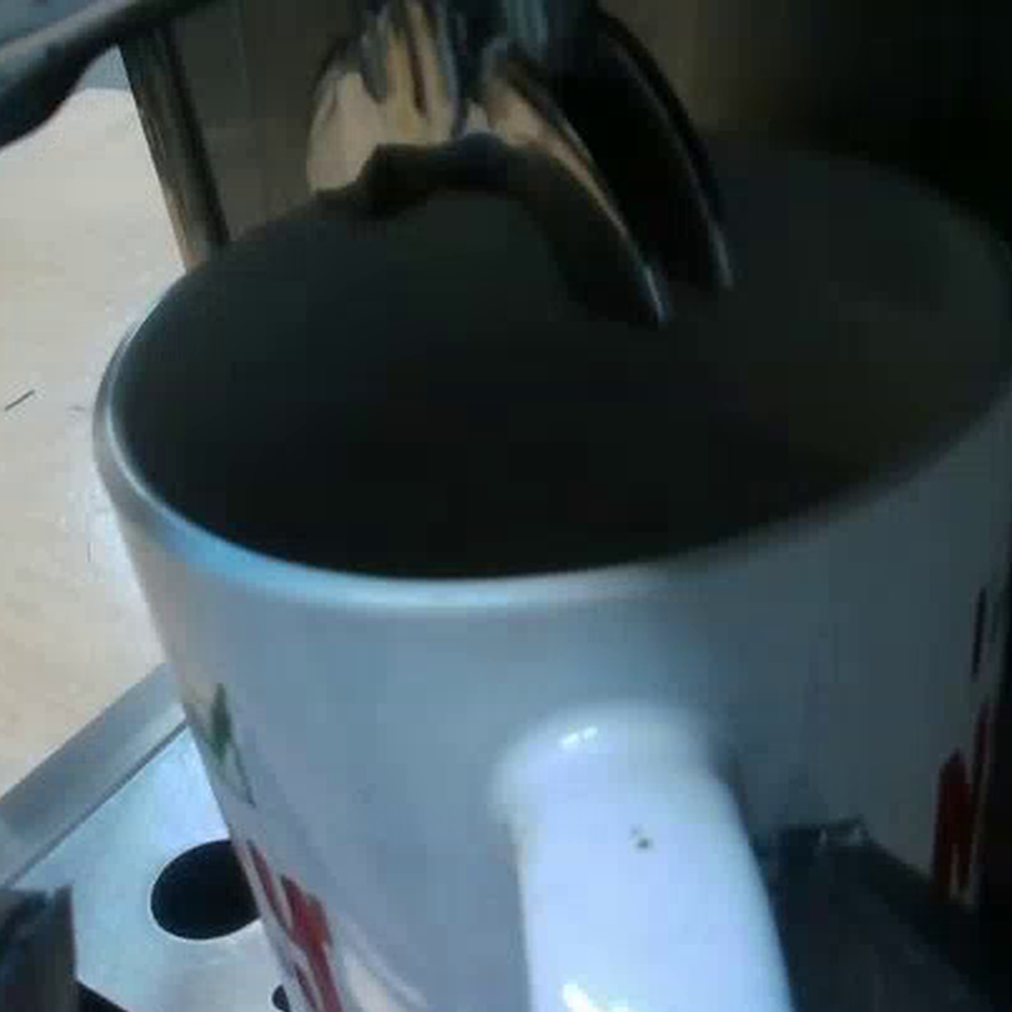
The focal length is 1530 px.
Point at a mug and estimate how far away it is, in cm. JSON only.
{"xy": [546, 603], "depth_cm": 10.7}
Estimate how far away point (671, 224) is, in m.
0.122
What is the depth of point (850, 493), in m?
0.113
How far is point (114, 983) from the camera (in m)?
0.209
